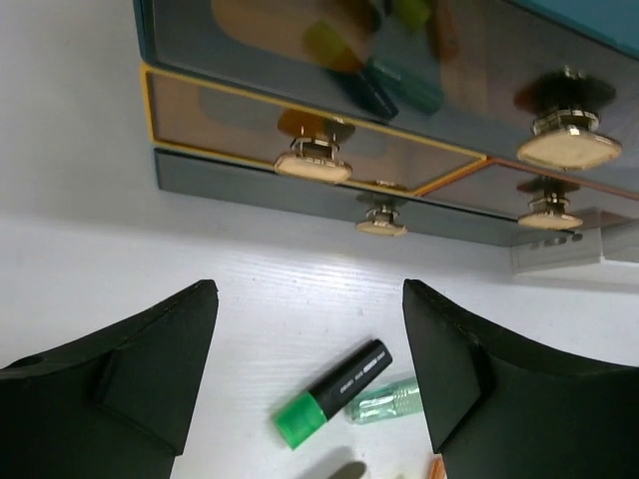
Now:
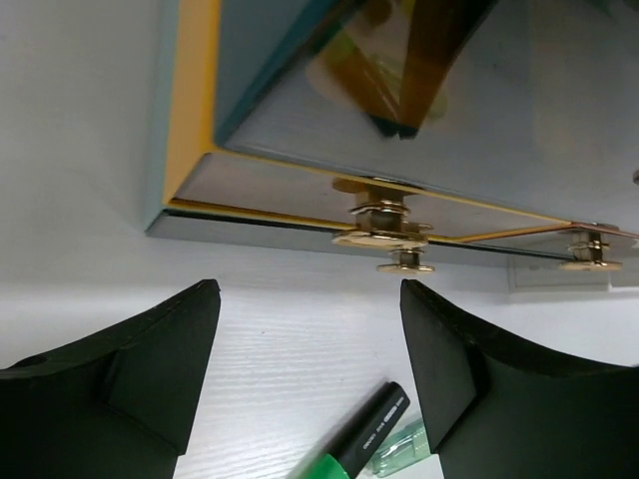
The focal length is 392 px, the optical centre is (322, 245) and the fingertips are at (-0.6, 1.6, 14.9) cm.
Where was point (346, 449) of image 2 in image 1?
[324, 391]
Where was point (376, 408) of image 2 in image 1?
[357, 359]
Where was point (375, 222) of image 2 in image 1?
[307, 153]
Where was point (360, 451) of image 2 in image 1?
[337, 394]
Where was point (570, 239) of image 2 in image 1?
[530, 196]
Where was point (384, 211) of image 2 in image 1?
[316, 143]
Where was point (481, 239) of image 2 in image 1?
[436, 189]
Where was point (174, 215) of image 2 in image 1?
[161, 153]
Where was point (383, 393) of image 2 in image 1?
[366, 348]
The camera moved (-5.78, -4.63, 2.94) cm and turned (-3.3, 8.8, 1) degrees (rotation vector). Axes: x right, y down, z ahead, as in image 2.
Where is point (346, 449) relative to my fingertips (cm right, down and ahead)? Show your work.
In image 1: (324, 391)
Lens distortion: small
Without the rotation = (324, 391) rotated by (3.3, -8.8, -1) degrees = (266, 368)
Shift in y = 368 − 449 = -81 px
Pixels from centre = 368 − 245 = 123 px
Depth = (focal length × move down − pixels from centre × move ahead) / shift = (392 × (-4.63) − 123 × 2.94) / (-81) = (-1814.96 − 361.62) / (-81) = -2176.58 / (-81) = 26.9 cm
Right of the camera ≈ 1.7 cm
Down from the camera ≈ 14.2 cm
Offset = (right, down, depth) − fingertips = (1.7, 14.2, 26.9) − (-0.6, 1.6, 14.9) = (2.3, 12.6, 12.0) cm
Would closing now pinch that exact spot? no
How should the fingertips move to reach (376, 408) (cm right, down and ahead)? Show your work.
In image 1: (357, 359)
Lens distortion: small
Without the rotation = (357, 359) rotated by (3.3, -8.8, -1) degrees = (298, 335)
Shift in x = 298 − 376 = -78 px
Pixels from centre = 298 − 322 = -24 px
Depth = (focal length × move right − pixels from centre × move ahead) / shift = (392 × (-5.78) − (-24) × 2.94) / (-78) = (-2265.76 − (-70.56)) / (-78) = -2195.2 / (-78) = 28.1 cm
Right of the camera = (x − centre x) × depth / focal length = (376 − 322) × 28.1 / 392 = 3.9 cm
Down from the camera = (y − centre y) × depth / focal length = (408 − 245) × 28.1 / 392 = 11.7 cm
Offset = (right, down, depth) − fingertips = (3.9, 11.7, 28.1) − (-0.6, 1.6, 14.9) = (4.5, 10.1, 13.2) cm
Would closing now pinch that exact spot? no
